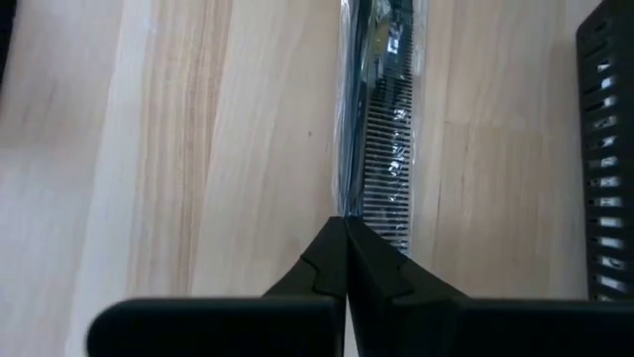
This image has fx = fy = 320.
The Euclidean distance from the black comb @ <381, 109> to the point at <307, 118> measures 3 centimeters.
The scene depth at the point at <307, 118> is 13 centimeters.
The distance from the camera to the point at <168, 181> is 13 centimeters.
The depth of the point at <48, 173> is 13 centimeters.
The photo places the point at <607, 185> at a depth of 11 centimeters.
From the viewpoint of this photo, the black comb @ <381, 109> is 12 centimeters away.
